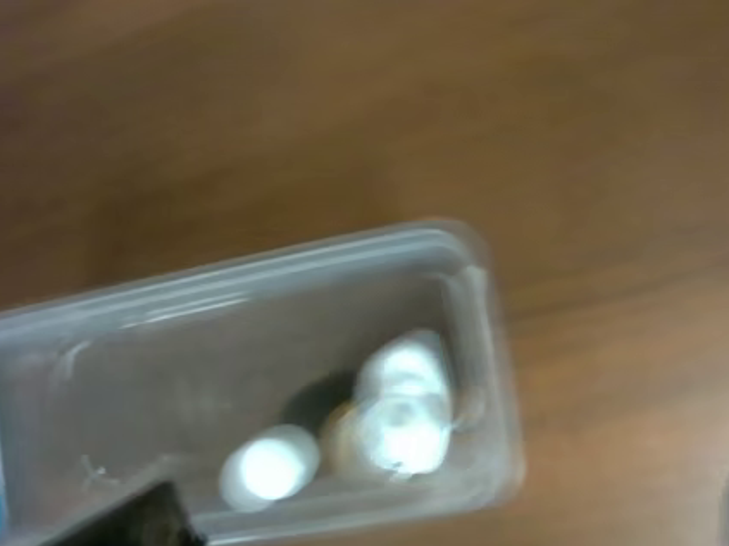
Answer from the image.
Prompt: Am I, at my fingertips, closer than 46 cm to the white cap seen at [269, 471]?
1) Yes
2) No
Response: 1

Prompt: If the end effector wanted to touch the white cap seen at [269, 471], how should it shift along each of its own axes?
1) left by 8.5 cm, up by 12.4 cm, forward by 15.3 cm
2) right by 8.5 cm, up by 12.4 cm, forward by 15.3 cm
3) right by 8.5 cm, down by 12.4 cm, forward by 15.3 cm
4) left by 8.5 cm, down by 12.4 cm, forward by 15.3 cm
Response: 4

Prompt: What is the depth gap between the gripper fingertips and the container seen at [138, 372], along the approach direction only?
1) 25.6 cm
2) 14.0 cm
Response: 1

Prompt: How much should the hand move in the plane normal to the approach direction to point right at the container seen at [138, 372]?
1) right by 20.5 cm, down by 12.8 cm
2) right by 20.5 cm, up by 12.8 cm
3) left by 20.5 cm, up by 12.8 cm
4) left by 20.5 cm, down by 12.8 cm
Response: 4

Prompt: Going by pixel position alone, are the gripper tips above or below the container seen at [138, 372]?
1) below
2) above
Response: 1

